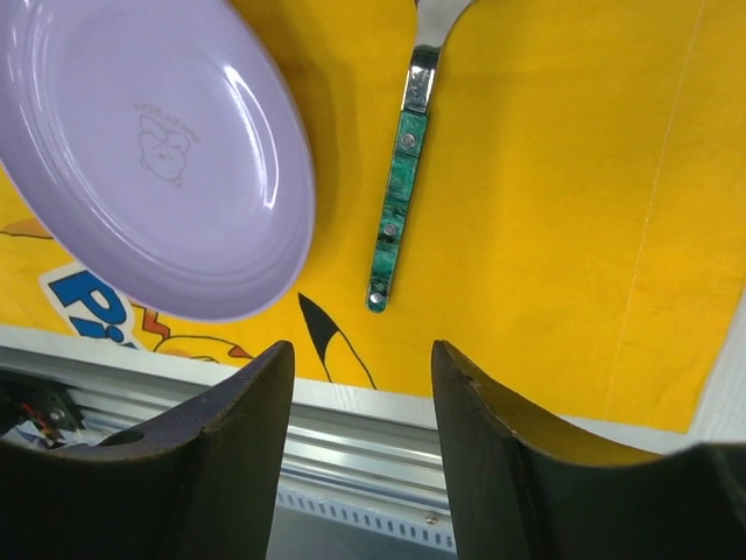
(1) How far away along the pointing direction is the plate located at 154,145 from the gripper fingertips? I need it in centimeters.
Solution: 13.7
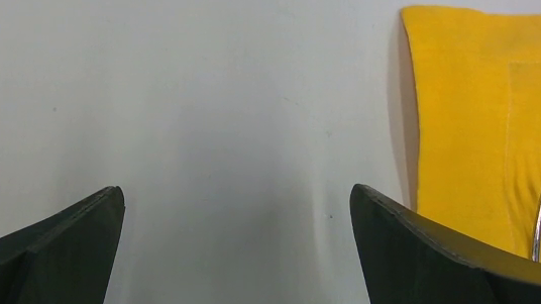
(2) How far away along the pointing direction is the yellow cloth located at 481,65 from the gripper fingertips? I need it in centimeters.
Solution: 8.1
